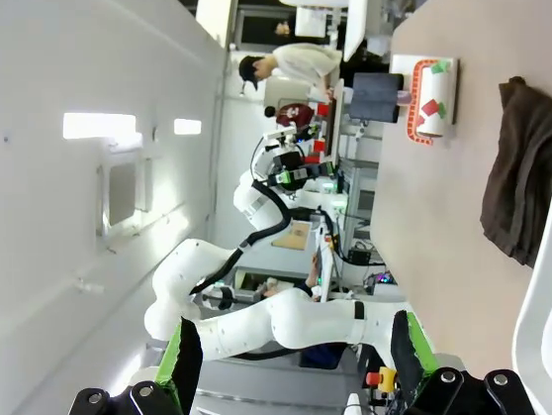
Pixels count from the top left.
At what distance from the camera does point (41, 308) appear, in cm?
189.8 cm.

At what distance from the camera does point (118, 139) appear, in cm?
275.9 cm.

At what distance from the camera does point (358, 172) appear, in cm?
223.3 cm.

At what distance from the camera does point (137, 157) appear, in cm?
310.8 cm.

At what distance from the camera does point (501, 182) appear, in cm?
30.9 cm.

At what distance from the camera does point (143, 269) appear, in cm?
340.2 cm.

